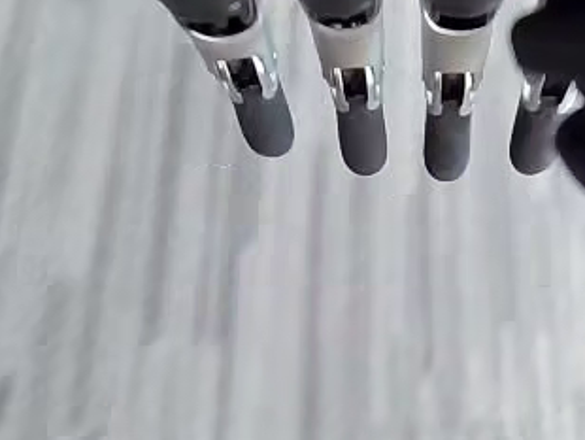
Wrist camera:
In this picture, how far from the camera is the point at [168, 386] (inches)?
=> about 26.2 in
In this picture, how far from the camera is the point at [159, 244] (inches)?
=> about 28.0 in
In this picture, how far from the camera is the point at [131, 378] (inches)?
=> about 25.5 in
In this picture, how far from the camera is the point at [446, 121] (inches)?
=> about 5.9 in
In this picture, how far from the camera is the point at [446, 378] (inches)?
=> about 36.2 in
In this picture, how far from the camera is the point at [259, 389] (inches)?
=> about 28.5 in
